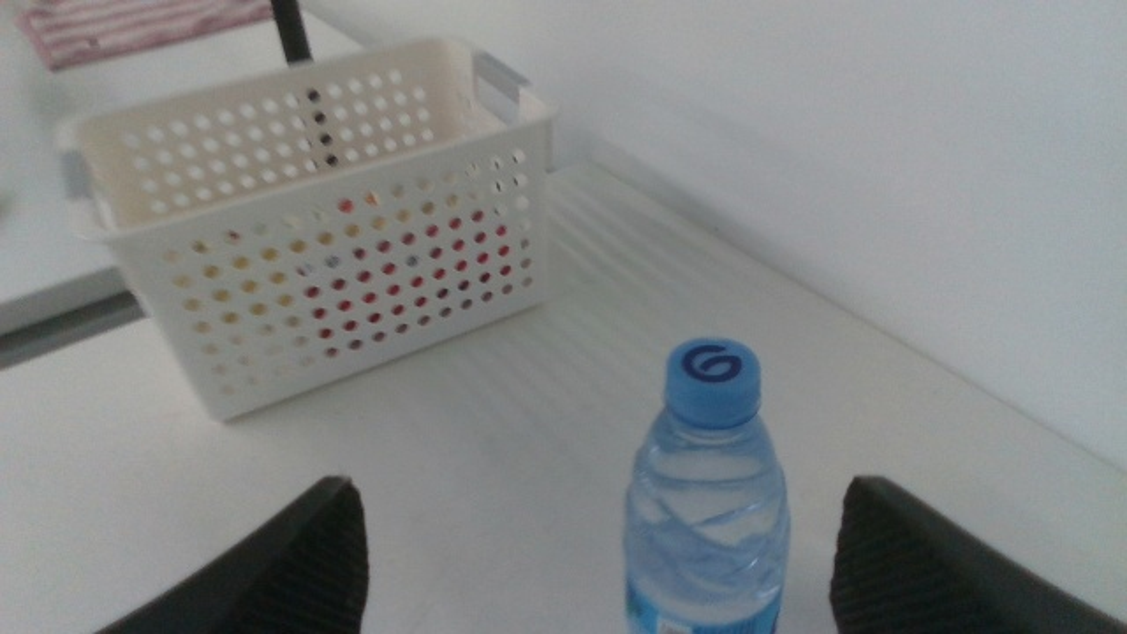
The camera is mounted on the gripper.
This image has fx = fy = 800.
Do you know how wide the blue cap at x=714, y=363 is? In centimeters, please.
Approximately 3.1 cm.
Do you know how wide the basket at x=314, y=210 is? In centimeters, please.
Approximately 23.5 cm.
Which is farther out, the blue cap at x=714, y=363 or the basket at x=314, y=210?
The more distant is the basket.
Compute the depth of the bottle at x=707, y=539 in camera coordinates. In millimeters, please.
282 mm.
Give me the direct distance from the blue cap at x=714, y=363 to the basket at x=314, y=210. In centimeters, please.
I'd say 25.2 cm.
